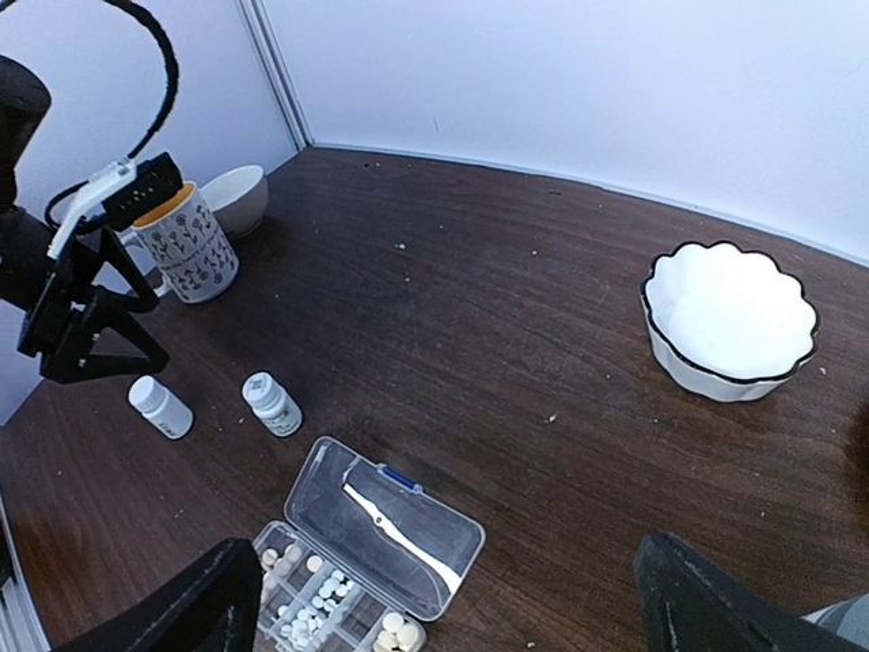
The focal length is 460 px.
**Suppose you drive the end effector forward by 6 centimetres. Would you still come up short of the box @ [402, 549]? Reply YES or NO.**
YES

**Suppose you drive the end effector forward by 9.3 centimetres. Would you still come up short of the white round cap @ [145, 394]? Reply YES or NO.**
YES

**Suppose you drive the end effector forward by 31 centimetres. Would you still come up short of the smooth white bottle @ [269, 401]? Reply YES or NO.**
NO

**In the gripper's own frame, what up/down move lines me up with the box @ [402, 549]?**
5.4 inches down

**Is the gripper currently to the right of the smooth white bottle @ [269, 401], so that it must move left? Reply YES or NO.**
YES

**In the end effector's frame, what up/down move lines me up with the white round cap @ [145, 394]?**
3.8 inches down

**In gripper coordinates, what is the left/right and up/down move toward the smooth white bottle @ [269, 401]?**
5.0 inches to the left, 3.6 inches down

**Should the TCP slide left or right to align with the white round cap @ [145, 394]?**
left

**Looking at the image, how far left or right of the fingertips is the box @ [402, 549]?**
1.0 inches to the left

